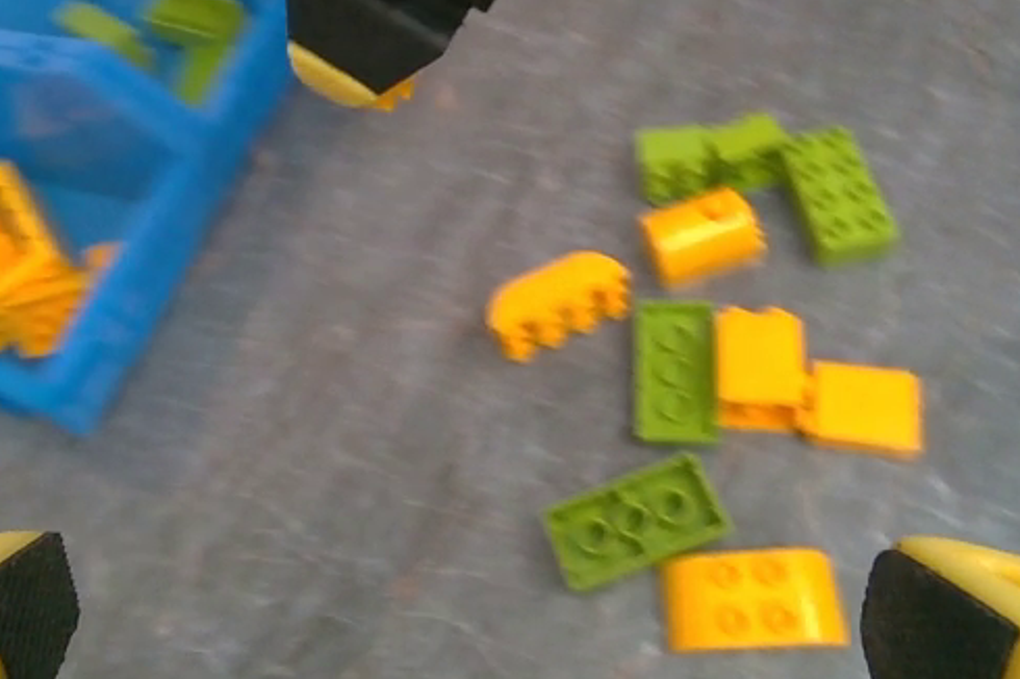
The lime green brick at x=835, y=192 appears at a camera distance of 37.1 cm.
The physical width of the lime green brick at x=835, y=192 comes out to 3.5 cm.
